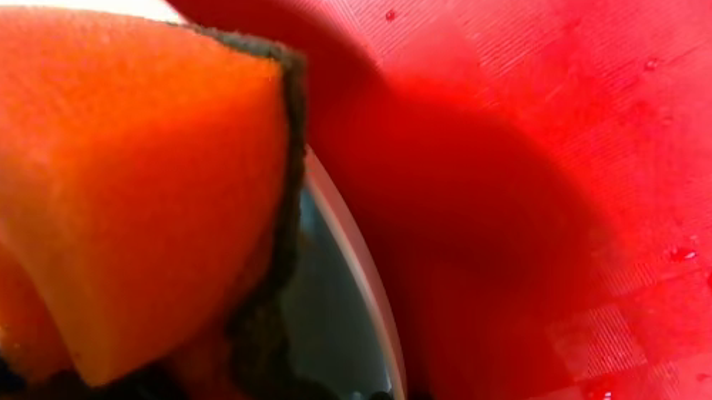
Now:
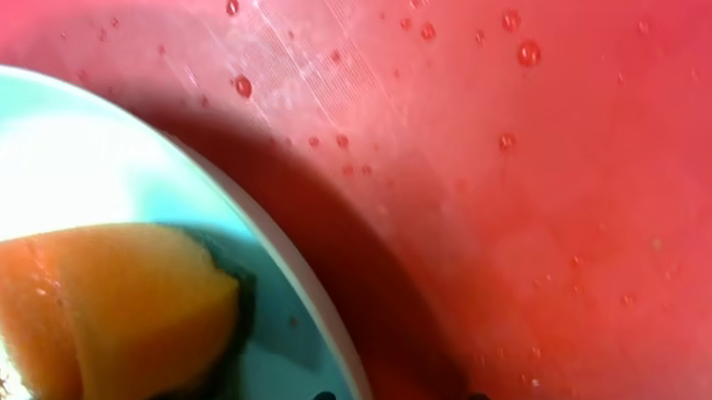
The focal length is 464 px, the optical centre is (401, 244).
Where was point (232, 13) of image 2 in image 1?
out of view
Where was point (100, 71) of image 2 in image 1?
out of view
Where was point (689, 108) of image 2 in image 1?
out of view
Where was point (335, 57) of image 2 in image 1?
out of view
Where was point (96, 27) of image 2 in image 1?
out of view
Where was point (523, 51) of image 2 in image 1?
out of view
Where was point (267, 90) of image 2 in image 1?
out of view
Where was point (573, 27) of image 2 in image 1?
out of view
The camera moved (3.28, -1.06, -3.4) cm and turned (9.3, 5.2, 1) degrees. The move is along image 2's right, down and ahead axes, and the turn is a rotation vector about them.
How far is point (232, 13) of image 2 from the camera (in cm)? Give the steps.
Match in image 1: out of view, so can't triangulate
Depth ≈ 9.5 cm
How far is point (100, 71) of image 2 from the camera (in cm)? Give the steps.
Match in image 1: out of view, so can't triangulate
Depth ≈ 10.8 cm
